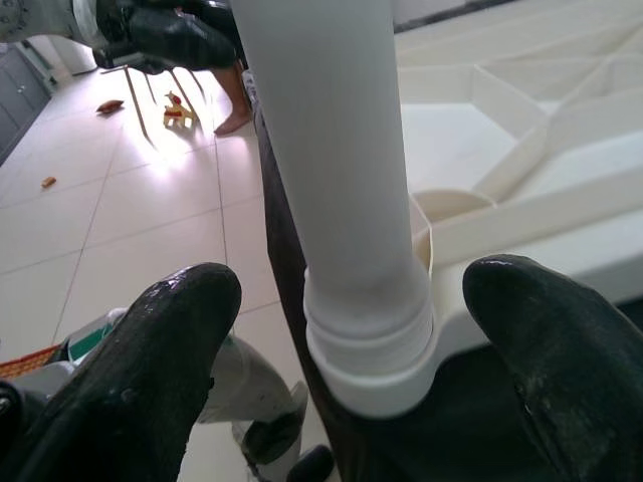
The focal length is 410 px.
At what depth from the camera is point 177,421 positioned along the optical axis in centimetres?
7.0

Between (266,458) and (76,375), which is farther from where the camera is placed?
(266,458)

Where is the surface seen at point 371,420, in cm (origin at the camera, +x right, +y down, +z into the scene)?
(2.0, 7.4, 16.3)

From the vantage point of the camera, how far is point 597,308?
2.78 inches

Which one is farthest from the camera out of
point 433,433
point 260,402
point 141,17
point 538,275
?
point 260,402

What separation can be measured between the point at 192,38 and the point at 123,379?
8.09 inches

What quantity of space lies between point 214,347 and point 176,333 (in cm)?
1.5

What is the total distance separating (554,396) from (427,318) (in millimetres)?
93

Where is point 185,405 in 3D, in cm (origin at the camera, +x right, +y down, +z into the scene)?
(-2.4, 3.0, 7.2)

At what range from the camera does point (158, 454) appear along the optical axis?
2.54 inches

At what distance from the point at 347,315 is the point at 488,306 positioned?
0.073m

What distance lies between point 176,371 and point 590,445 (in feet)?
0.221

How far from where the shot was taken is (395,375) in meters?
0.159

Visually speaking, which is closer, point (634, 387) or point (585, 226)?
point (634, 387)

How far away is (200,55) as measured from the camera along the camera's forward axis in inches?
8.73

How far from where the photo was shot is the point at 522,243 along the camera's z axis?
0.177 m

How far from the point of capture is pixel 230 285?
0.101 meters

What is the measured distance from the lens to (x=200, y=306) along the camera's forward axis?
0.085 metres

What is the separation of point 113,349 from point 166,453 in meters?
0.019

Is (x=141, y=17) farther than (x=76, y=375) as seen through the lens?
Yes

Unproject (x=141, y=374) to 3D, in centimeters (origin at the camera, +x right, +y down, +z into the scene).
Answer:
(-2.8, 2.2, 6.3)

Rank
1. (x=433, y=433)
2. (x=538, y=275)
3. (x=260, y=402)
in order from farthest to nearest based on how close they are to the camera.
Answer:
(x=260, y=402) > (x=433, y=433) > (x=538, y=275)

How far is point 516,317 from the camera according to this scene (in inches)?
3.19
